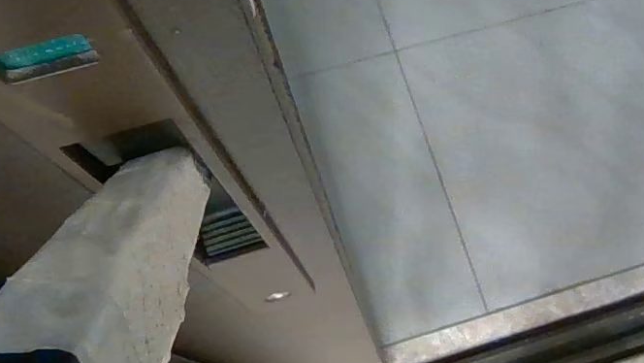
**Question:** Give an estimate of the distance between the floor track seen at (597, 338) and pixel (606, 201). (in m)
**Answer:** 0.266 metres

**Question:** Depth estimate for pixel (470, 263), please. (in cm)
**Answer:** 118.6 centimetres

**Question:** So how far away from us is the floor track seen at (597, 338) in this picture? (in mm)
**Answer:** 1127 millimetres

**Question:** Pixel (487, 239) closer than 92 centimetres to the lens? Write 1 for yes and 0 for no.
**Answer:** 0

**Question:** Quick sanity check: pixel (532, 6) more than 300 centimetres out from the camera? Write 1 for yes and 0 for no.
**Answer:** 0

